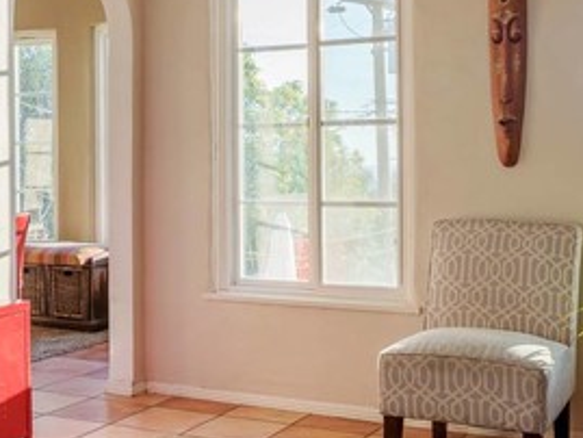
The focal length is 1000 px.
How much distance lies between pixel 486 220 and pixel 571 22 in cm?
88

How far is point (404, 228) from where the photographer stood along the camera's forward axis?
15.0 ft

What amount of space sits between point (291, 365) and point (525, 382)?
1.56 metres

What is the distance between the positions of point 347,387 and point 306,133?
47.0 inches

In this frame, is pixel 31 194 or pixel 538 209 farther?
pixel 31 194

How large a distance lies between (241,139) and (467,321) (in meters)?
1.47

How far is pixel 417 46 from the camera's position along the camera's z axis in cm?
448

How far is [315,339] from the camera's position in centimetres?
477

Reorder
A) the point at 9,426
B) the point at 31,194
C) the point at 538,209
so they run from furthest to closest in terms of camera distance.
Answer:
the point at 31,194, the point at 538,209, the point at 9,426

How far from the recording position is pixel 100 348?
6.35 metres

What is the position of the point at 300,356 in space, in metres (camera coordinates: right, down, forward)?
(0.04, 0.65, 4.81)

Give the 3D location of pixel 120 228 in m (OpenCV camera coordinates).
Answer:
(-0.87, 0.05, 5.09)

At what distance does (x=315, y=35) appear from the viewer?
15.5 ft

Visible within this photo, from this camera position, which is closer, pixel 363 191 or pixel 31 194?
pixel 363 191

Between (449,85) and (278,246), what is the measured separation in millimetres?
1139

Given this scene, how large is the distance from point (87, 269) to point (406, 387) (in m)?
3.64

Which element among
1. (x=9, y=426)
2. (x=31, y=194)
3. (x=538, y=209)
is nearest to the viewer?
(x=9, y=426)

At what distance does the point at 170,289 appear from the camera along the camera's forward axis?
510 centimetres

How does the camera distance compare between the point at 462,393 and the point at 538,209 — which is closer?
the point at 462,393

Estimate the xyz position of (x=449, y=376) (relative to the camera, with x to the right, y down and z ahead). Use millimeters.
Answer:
(551, 548, 3616)

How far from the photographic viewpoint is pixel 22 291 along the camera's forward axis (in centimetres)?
707

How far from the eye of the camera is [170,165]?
199 inches

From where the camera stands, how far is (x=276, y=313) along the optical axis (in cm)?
485
